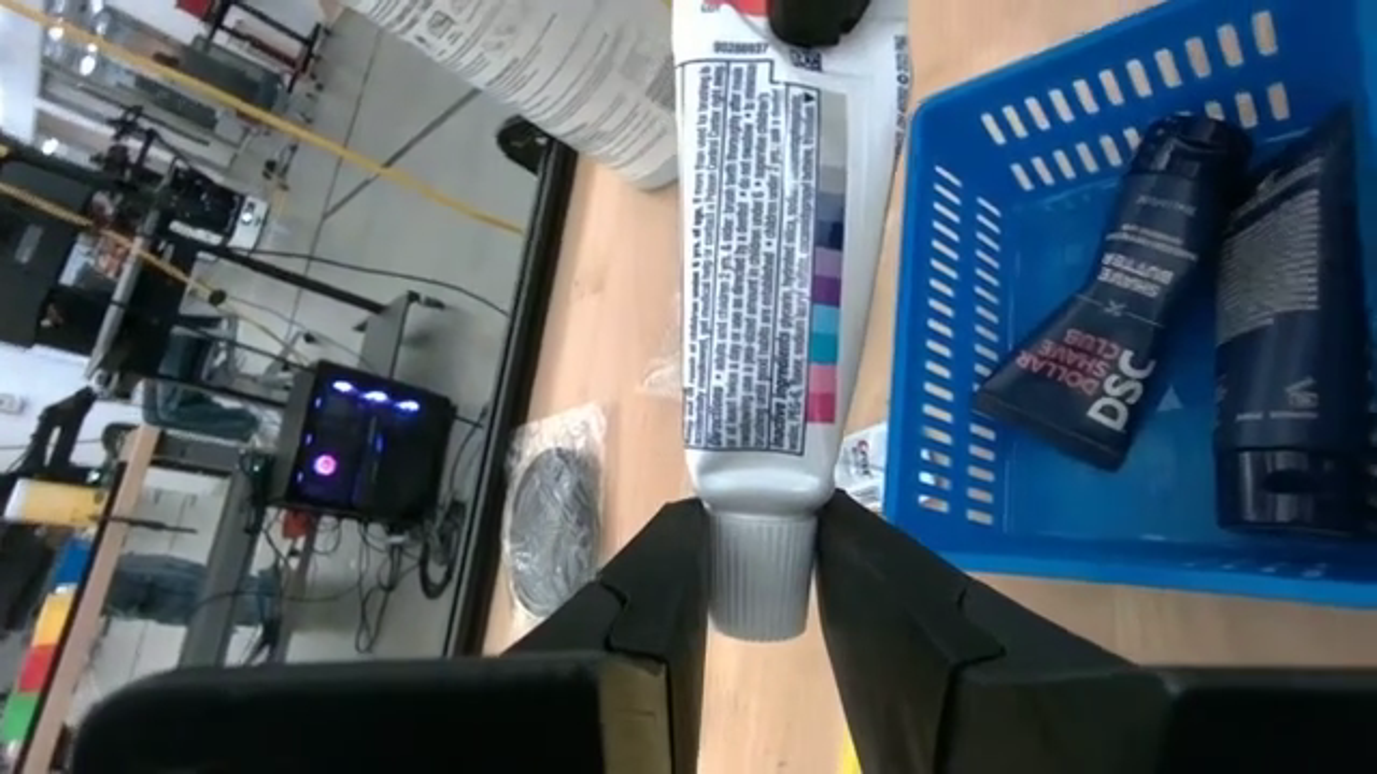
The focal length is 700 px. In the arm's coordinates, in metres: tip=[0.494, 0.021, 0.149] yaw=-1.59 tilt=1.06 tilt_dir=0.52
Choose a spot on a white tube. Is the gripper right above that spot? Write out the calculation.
White tube: at (754, 259)
Spot straight below the gripper: (758, 514)
Offset right in the picture ≈ 0.021 m
Offset up in the picture ≈ 0.025 m
Picture right, in the arm's axes = (cos(yaw), sin(yaw)) = (cos(-1.59), sin(-1.59)) = (-0.019, -1.000)
Picture up, in the arm's axes = (-sin(yaw), cos(yaw)) = (1.000, -0.019)
Move = offset right × picture right + offset up × picture up = 0.021 × (-0.019, -1.000) + 0.025 × (1.000, -0.019) = (0.025, -0.021) m
Target = tip + move = (0.494, 0.021) + (0.025, -0.021) = (0.519, 0.000) m
Length of the move = √(0.025² + (-0.021)²) = 0.033 m
Lined up (within 0.02 m)? 0.033 ≥ 0.02, so no
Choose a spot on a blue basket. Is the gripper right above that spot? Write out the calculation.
Blue basket: at (1012, 196)
Spot straight below the gripper: (758, 514)
Offset right in the picture ≈ 0.022 m
Offset up in the picture ≈ 0.145 m
Picture right, in the arm's axes = (cos(yaw), sin(yaw)) = (cos(-1.59), sin(-1.59)) = (-0.019, -1.000)
Picture up, in the arm's axes = (-sin(yaw), cos(yaw)) = (1.000, -0.019)
Move = offset right × picture right + offset up × picture up = 0.022 × (-0.019, -1.000) + 0.145 × (1.000, -0.019) = (0.145, -0.025) m
Target = tip + move = (0.494, 0.021) + (0.145, -0.025) = (0.639, -0.004) m
Length of the move = √(0.145² + (-0.025)²) = 0.147 m
Lined up (within 0.02 m)? 0.147 ≥ 0.02, so no
